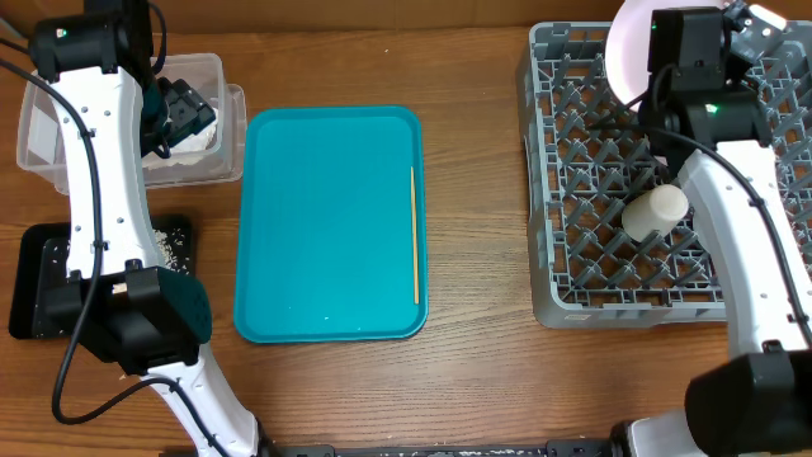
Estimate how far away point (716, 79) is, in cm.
54.2
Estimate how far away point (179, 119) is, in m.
0.68
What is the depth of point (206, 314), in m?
0.55
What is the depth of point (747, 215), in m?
0.46
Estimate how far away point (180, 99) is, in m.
0.68
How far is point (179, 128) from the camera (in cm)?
67.2
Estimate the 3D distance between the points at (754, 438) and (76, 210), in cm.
56.1
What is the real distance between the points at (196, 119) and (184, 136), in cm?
2.5
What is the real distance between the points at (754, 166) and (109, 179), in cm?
52.7
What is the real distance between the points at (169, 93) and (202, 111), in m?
0.04
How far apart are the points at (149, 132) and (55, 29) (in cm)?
16.1
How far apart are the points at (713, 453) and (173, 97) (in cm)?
65.6
